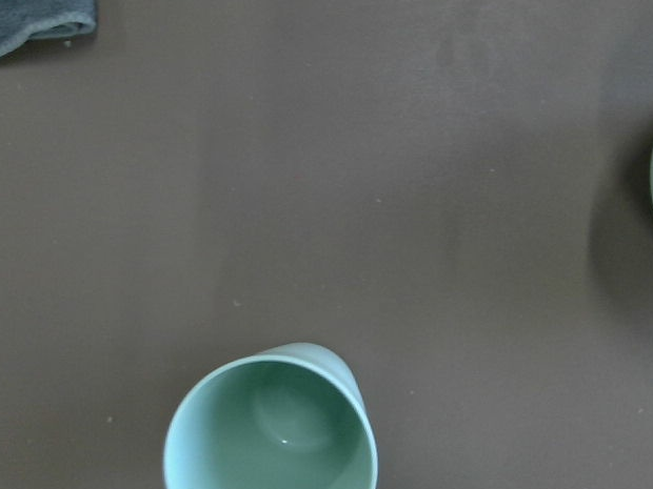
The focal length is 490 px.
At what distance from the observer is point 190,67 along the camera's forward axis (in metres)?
0.27

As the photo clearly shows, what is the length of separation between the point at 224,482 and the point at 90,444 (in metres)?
0.11

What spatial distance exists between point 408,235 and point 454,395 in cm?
8.5

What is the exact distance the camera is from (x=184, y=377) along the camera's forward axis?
0.26m

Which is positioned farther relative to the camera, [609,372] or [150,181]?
[150,181]

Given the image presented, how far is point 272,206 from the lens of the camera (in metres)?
0.26

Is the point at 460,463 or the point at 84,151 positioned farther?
the point at 84,151

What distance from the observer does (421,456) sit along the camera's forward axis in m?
0.25

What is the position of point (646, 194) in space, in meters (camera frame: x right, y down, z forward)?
(0.158, -0.025, 0.239)

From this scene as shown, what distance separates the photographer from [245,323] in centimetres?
25.9

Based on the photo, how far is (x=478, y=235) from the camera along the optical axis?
0.813 ft

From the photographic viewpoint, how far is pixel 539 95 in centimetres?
24.5

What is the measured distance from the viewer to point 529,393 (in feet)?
0.80

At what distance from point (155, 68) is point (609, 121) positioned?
23.9cm

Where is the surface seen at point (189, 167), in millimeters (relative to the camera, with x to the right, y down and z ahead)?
(-74, -42, 264)

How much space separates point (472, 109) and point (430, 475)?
0.618 ft

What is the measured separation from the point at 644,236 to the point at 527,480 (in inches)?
5.30

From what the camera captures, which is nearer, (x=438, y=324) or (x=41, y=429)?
(x=438, y=324)

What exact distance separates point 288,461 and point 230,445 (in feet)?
0.11

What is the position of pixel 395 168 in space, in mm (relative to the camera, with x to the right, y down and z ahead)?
(36, -39, 253)

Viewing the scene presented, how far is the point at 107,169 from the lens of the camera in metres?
0.27
